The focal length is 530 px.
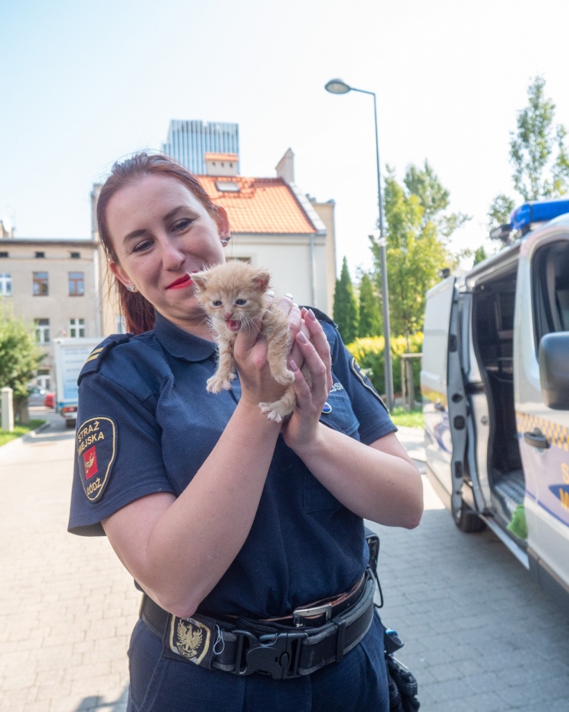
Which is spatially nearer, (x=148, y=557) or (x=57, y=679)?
(x=148, y=557)

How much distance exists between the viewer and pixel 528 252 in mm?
4020

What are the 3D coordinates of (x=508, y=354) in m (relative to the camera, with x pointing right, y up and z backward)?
(2.64, 0.01, -6.23)

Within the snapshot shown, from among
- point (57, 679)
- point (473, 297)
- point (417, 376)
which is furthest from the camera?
point (417, 376)

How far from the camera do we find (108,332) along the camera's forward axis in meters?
29.9

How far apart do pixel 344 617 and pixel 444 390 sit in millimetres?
5074

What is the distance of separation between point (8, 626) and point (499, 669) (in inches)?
174

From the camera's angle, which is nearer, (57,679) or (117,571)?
(57,679)

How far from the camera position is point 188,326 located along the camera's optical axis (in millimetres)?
1712

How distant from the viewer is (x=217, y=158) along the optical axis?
29.8 metres

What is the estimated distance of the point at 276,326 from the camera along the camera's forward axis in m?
1.27

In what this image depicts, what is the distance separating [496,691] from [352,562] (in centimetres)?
307

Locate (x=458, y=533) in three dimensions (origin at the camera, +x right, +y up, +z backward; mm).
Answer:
(2318, -2359, -7023)

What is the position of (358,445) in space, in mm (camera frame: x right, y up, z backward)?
(206, -250, -1480)

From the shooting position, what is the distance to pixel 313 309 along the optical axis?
67.9 inches

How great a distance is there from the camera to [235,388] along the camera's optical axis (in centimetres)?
161

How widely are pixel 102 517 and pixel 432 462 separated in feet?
21.3

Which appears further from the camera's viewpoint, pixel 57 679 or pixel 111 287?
pixel 57 679

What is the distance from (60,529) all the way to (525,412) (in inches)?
282

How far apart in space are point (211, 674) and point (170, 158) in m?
1.60

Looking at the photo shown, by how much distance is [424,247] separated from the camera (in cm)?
2250

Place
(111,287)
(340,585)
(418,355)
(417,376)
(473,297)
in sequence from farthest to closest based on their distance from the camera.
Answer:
(417,376)
(418,355)
(473,297)
(111,287)
(340,585)

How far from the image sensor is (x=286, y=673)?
1393mm
